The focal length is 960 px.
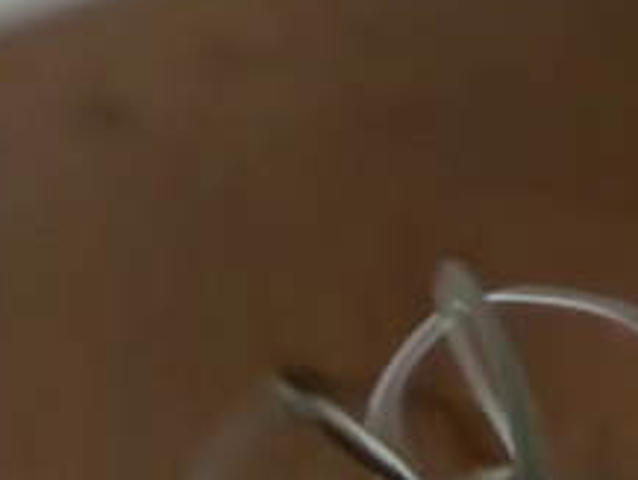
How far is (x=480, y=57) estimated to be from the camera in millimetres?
515

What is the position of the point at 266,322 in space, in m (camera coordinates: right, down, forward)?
(-0.024, 0.041, 0.492)

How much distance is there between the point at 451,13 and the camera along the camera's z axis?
1.733 ft

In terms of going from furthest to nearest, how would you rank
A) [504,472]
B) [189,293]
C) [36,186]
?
[36,186], [189,293], [504,472]

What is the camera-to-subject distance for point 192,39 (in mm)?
558

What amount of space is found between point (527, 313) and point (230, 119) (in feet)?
0.635

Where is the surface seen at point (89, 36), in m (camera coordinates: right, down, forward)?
(-0.125, -0.114, 0.572)

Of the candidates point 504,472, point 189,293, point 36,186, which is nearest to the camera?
point 504,472

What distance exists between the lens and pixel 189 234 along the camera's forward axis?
0.518 m

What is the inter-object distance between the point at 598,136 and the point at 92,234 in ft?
0.881

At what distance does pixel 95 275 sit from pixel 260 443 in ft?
0.412

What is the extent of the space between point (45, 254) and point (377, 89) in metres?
0.192

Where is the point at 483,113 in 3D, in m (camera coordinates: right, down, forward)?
(0.088, -0.068, 0.504)

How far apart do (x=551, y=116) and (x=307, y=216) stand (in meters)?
0.139

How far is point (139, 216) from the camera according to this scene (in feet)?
1.730

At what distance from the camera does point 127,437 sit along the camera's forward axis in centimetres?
48.8

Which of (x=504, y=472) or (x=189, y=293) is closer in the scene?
(x=504, y=472)

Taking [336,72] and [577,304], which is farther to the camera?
[336,72]

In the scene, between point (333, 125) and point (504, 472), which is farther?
point (333, 125)

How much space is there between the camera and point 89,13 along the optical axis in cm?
57.7

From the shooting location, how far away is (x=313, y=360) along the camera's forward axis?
18.91 inches

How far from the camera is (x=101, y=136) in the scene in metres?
0.548

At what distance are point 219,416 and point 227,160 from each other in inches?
5.33
